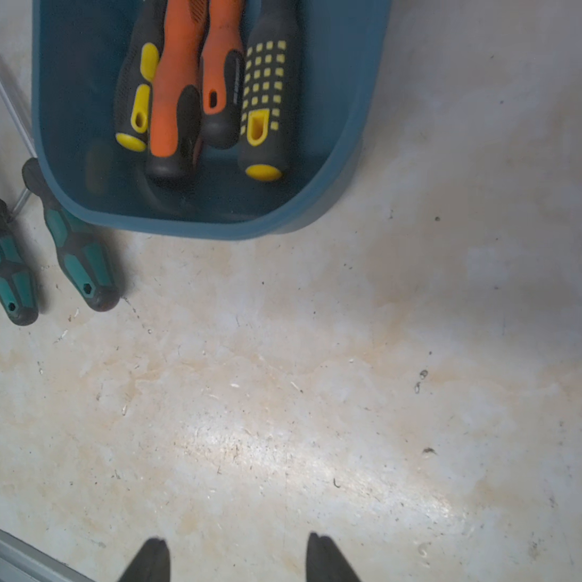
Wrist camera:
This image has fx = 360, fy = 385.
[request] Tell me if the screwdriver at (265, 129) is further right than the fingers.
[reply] yes
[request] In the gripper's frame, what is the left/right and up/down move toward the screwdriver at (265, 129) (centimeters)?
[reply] It's 1.1 centimeters right and 9.5 centimeters up in the gripper's frame.
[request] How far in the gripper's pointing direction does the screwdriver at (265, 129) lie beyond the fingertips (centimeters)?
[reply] About 12.7 centimeters along the axis.
